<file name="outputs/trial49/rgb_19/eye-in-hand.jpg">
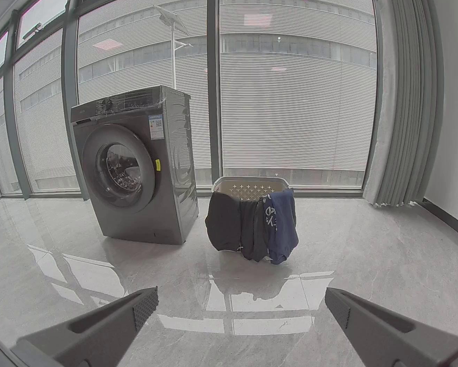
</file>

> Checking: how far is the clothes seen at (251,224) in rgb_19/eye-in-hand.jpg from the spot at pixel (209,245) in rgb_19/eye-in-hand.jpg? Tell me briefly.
Around 13.6 in, point to point.
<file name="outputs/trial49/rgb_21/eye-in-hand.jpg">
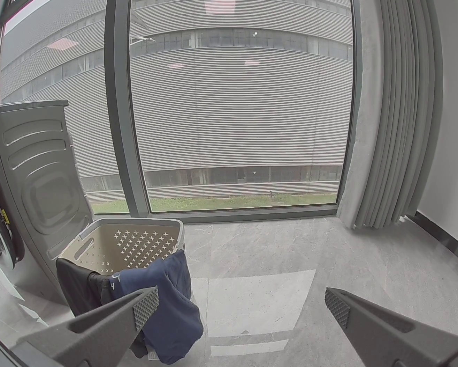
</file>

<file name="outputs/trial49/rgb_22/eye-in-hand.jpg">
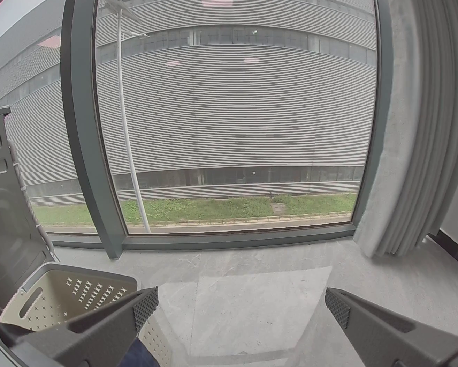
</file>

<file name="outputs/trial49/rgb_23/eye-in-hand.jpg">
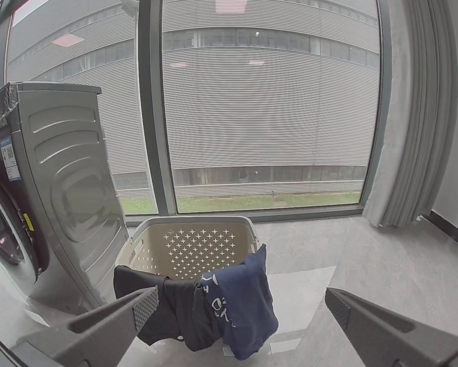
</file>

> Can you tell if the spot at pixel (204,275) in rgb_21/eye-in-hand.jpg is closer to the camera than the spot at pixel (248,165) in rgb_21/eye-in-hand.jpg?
Yes.
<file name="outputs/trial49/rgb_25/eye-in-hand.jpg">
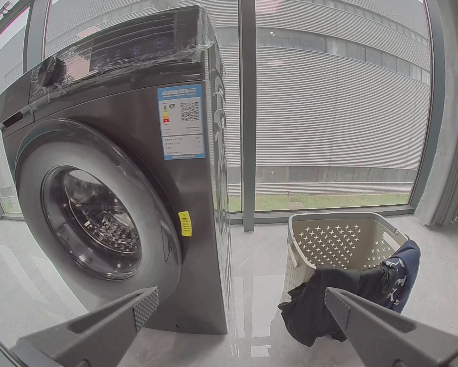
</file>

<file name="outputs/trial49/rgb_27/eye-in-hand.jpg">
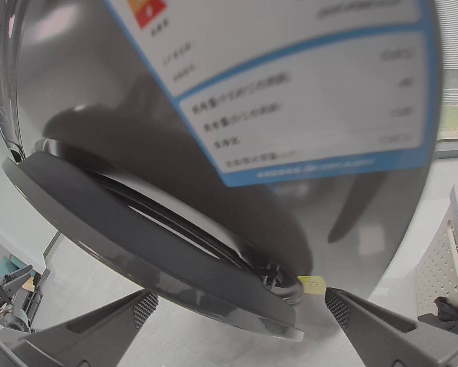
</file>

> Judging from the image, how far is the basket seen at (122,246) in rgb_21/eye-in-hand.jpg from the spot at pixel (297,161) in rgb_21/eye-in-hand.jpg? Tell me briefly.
About 43.4 in apart.
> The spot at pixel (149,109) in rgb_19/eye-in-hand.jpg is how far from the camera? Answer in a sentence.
The spot at pixel (149,109) in rgb_19/eye-in-hand.jpg sits about 29.1 in away.
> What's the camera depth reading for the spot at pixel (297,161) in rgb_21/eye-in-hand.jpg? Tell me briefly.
45.8 in, roughly.
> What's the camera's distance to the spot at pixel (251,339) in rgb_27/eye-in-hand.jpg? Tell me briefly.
About 18.2 in.
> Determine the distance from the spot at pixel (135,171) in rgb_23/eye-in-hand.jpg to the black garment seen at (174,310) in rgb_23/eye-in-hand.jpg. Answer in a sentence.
They're about 36.7 in apart.
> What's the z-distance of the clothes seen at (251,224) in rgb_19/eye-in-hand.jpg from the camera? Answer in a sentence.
It's about 30.9 in away.
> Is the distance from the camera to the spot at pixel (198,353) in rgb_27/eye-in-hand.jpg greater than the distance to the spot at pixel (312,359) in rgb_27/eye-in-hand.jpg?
Yes.
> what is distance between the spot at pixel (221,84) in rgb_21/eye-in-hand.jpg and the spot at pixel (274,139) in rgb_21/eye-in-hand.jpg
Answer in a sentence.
They're about 17.8 in apart.
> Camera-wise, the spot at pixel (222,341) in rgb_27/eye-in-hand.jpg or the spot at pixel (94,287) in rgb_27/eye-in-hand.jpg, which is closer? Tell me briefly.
the spot at pixel (222,341) in rgb_27/eye-in-hand.jpg
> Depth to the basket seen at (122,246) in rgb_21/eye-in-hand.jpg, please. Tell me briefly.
Estimated at 25.1 in.
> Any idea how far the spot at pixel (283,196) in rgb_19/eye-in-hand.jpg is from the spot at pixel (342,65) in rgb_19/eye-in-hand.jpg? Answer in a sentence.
The distance is about 54.6 in.
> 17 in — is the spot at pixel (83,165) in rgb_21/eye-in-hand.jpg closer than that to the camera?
No.
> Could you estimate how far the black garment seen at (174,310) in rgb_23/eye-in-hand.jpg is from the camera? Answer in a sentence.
The depth is 14.6 in.
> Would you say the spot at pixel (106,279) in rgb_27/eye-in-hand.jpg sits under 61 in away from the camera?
Yes.
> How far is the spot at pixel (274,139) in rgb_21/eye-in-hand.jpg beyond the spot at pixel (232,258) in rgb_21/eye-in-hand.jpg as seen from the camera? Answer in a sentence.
Depth difference is 9.1 in.
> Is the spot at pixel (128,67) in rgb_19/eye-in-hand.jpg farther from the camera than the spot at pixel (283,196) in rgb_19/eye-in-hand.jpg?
Yes.
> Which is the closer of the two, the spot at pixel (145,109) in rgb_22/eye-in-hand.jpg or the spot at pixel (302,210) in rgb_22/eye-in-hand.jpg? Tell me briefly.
The spot at pixel (145,109) in rgb_22/eye-in-hand.jpg, it seems.
